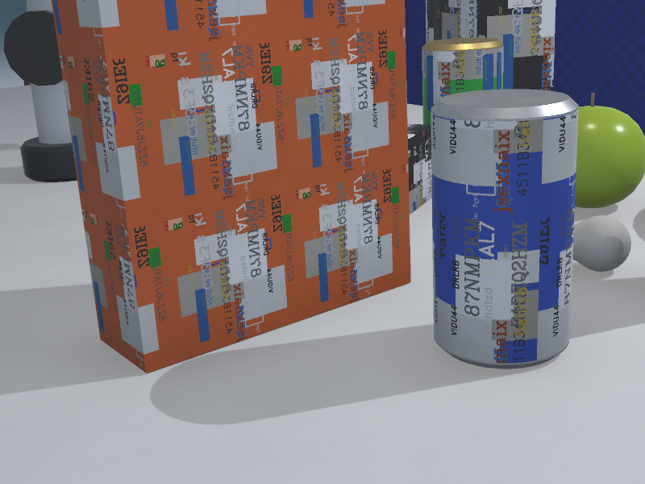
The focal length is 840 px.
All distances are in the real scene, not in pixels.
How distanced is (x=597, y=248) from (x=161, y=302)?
25.5 centimetres

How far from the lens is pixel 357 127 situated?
0.455 meters

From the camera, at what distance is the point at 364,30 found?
444 mm

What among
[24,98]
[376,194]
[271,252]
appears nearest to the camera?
[271,252]

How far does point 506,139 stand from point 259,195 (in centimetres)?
13.2

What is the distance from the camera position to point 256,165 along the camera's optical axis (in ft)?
1.379

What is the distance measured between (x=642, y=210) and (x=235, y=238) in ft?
1.150

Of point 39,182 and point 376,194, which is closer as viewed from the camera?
point 376,194

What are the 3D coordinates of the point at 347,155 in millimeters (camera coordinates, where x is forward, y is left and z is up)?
(455, -13, 47)

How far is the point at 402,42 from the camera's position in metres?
0.462

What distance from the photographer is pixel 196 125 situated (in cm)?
39.5

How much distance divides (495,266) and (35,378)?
22.7 cm

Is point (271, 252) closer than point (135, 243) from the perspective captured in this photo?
No

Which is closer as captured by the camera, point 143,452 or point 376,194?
point 143,452

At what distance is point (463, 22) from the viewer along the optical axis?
0.773 metres

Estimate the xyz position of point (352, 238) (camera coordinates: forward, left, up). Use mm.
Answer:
(470, -17, 2)

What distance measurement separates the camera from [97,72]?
1.219 feet

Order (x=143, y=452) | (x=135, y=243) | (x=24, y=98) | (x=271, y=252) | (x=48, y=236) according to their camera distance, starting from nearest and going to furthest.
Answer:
(x=143, y=452)
(x=135, y=243)
(x=271, y=252)
(x=48, y=236)
(x=24, y=98)

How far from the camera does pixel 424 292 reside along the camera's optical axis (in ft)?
1.610

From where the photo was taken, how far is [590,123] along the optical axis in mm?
602

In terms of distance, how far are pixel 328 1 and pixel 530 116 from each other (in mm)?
131

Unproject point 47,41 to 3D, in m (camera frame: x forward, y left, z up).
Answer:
(0.786, 0.257, 0.188)

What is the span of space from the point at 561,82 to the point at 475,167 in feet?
2.986
